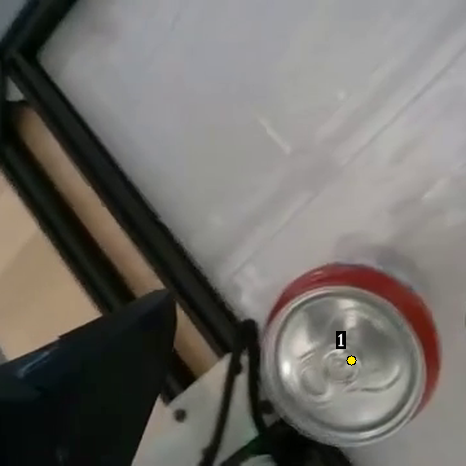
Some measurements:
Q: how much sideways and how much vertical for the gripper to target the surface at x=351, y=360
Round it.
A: You point straight at the surface at x=351, y=360 after moving 2 centimeters right and 3 centimeters down.
